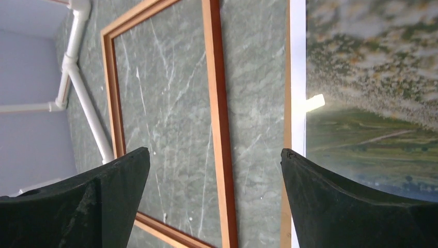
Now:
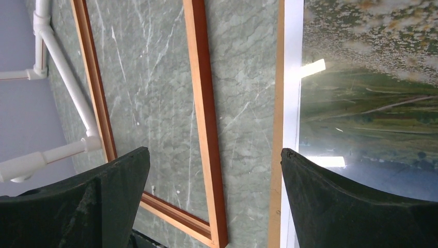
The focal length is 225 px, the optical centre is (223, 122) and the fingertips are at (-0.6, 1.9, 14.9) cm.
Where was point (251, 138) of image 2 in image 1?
[262, 166]
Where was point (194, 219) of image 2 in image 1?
[205, 246]
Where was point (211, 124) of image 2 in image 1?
[226, 151]
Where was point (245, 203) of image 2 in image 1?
[257, 228]
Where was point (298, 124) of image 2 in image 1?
[304, 153]
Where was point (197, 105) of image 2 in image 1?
[214, 135]
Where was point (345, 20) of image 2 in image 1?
[339, 71]
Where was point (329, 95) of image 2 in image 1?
[330, 129]
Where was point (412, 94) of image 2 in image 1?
[395, 129]
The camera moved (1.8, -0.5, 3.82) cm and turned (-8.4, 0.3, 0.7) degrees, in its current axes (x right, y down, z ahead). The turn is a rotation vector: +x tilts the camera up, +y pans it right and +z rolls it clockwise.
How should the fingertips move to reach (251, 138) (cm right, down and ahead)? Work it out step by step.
In image 1: (262, 166)
Lens distortion: small
Corrected for the turn = (262, 166) rotated by (8.4, -0.3, -0.7) degrees = (260, 132)
Disparity in x = 260 − 251 = 9 px, too small to triangulate
Depth by eye ≈ 24.9 cm
Right of the camera = (x − centre x) × depth / focal length = (251 − 223) × 24.9 / 225 = 3.1 cm
Down from the camera = (y − centre y) × depth / focal length = (138 − 122) × 24.9 / 225 = 1.8 cm
From the fingertips = (right, down, depth) − fingertips = (3.1, 1.8, 24.9) − (-0.6, 1.9, 14.9) = (3.7, -0.1, 10.0) cm
If I closed now, would that point be between the fingertips? no
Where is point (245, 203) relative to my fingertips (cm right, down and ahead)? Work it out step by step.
In image 1: (257, 228)
Lens distortion: small
Corrected for the turn = (257, 228) rotated by (8.4, -0.3, -0.7) degrees = (255, 190)
Disparity in y = 190 − 203 = -13 px
Pixels from centre = 190 − 122 = 68 px
Depth = (focal length × move down − pixels from centre × move ahead) / disparity = (225 × (-0.5) − 68 × 3.82) / (-13) = (-112.5 − 259.76) / (-13) = -372.26 / (-13) = 28.6 cm
Right of the camera = (x − centre x) × depth / focal length = (245 − 223) × 28.6 / 225 = 2.8 cm
Down from the camera = (y − centre y) × depth / focal length = (203 − 122) × 28.6 / 225 = 10.3 cm
From the fingertips = (right, down, depth) − fingertips = (2.8, 10.3, 28.6) − (-0.6, 1.9, 14.9) = (3.4, 8.4, 13.7) cm
If I closed now, would that point be between the fingertips? no
